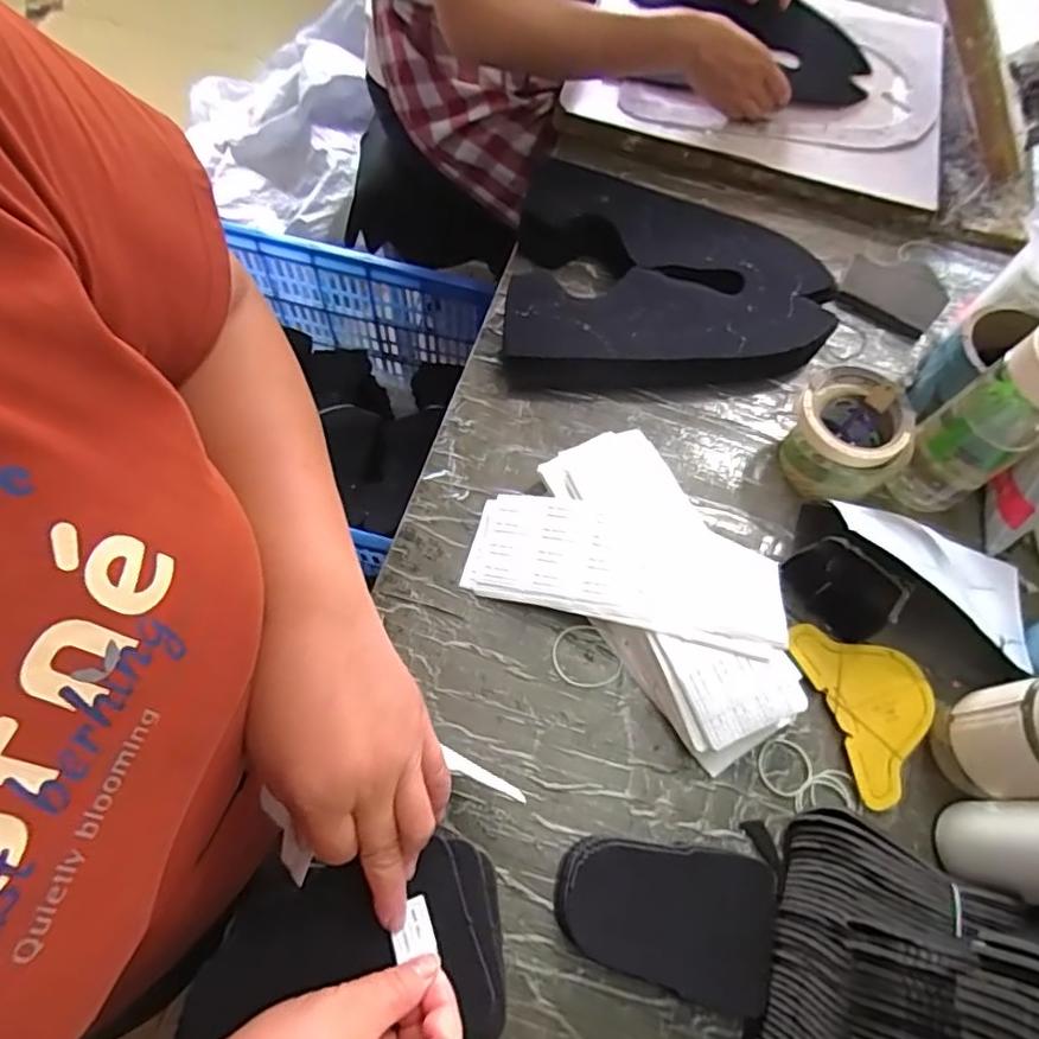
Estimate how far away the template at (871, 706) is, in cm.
54.3
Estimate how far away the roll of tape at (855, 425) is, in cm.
60.2
